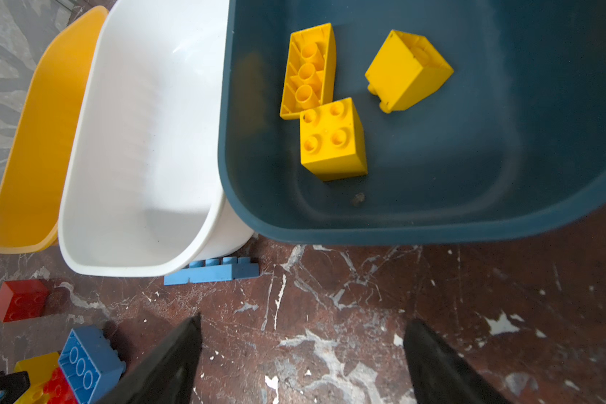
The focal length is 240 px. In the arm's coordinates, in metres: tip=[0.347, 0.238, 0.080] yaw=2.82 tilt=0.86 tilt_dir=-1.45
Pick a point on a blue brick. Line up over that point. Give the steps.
Blue brick: at (90, 363)
Spot straight below the gripper: (346, 304)
Error right in the picture ~ -0.230 m
Error up in the picture ~ -0.054 m
Picture right, in the arm's axes = (cos(yaw), sin(yaw)) = (cos(2.82), sin(2.82)) = (-0.949, 0.316)
Picture up, in the arm's axes = (-sin(yaw), cos(yaw)) = (-0.316, -0.949)
Move = error right * picture right + error up * picture up = -0.230 * (-0.949, 0.316) + (-0.054) * (-0.316, -0.949) = (0.235, -0.021) m
New position = tip + move = (0.347, 0.238) + (0.235, -0.021) = (0.582, 0.217) m
Distance to move = sqrt(0.235**2 + (-0.021)**2) = 0.236 m
Already lined up (within 0.02 m)? 0.236 >= 0.02, so no
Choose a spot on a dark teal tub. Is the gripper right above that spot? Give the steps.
Dark teal tub: at (531, 137)
Spot straight below the gripper: (346, 304)
Error right in the picture ~ 0.104 m
Error up in the picture ~ 0.078 m
Picture right, in the arm's axes = (cos(yaw), sin(yaw)) = (cos(2.82), sin(2.82)) = (-0.949, 0.316)
Picture up, in the arm's axes = (-sin(yaw), cos(yaw)) = (-0.316, -0.949)
Move = error right * picture right + error up * picture up = 0.104 * (-0.949, 0.316) + 0.078 * (-0.316, -0.949) = (-0.123, -0.041) m
New position = tip + move = (0.347, 0.238) + (-0.123, -0.041) = (0.224, 0.197) m
Distance to move = sqrt((-0.123)**2 + (-0.041)**2) = 0.130 m
Lined up (within 0.02 m)? 0.130 >= 0.02, so no
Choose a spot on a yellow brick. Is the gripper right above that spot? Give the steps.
Yellow brick: at (408, 71)
Spot straight below the gripper: (346, 304)
Error right in the picture ~ 0.053 m
Error up in the picture ~ 0.120 m
Picture right, in the arm's axes = (cos(yaw), sin(yaw)) = (cos(2.82), sin(2.82)) = (-0.949, 0.316)
Picture up, in the arm's axes = (-sin(yaw), cos(yaw)) = (-0.316, -0.949)
Move = error right * picture right + error up * picture up = 0.053 * (-0.949, 0.316) + 0.120 * (-0.316, -0.949) = (-0.088, -0.097) m
New position = tip + move = (0.347, 0.238) + (-0.088, -0.097) = (0.259, 0.141) m
Distance to move = sqrt((-0.088)**2 + (-0.097)**2) = 0.131 m
Lined up (within 0.02 m)? 0.131 >= 0.02, so no
